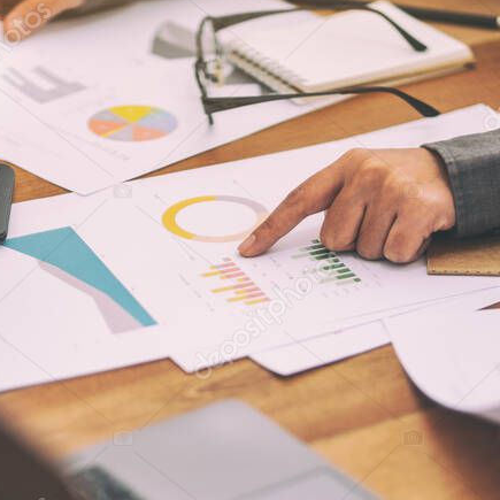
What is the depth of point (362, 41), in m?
2.581
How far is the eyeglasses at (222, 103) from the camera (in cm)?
254.3
